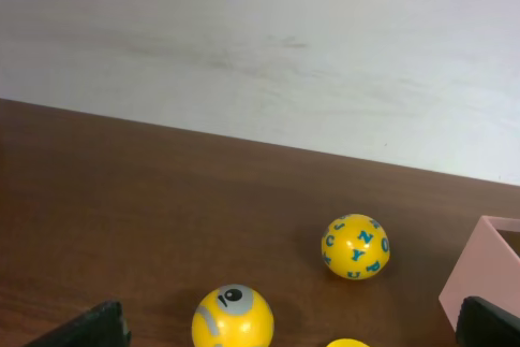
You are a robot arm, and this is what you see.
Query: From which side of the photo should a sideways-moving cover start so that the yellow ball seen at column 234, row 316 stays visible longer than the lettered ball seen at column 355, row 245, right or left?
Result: Right.
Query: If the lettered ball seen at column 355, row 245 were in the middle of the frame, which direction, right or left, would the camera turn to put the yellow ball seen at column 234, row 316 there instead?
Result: Left.
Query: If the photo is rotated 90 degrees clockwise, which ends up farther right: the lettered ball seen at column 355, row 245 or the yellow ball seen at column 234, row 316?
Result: The lettered ball.
